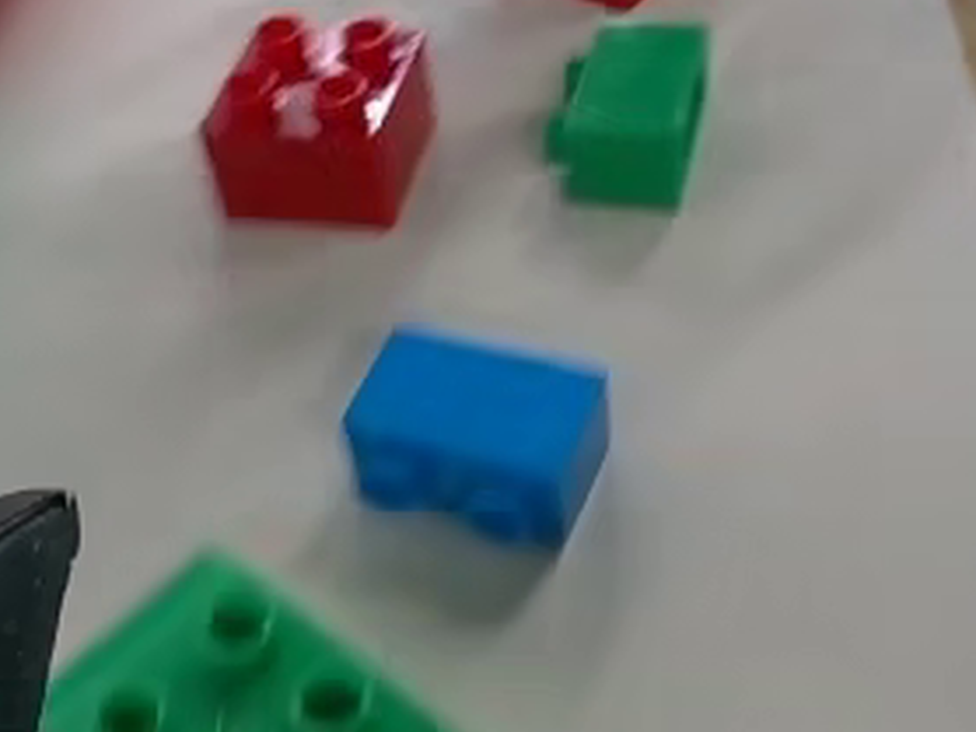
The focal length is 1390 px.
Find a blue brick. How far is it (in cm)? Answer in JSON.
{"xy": [463, 429], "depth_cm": 18.5}
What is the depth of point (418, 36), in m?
0.241
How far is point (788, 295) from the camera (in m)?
0.208
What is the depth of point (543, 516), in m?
0.182
